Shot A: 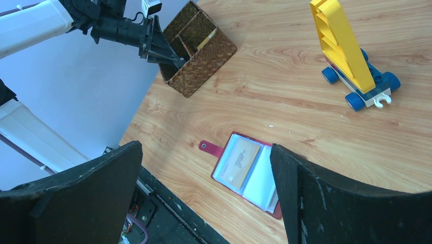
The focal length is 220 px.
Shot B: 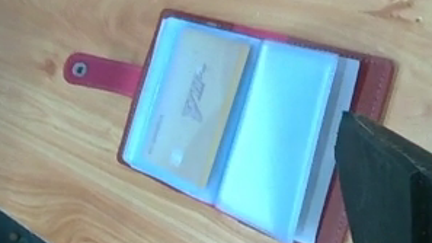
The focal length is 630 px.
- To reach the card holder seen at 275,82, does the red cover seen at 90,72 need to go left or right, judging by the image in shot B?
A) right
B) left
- A
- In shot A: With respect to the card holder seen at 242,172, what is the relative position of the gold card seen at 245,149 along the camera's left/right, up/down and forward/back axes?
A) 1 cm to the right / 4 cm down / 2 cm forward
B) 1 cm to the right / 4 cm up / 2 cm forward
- B
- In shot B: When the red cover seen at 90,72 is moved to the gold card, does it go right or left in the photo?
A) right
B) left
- A
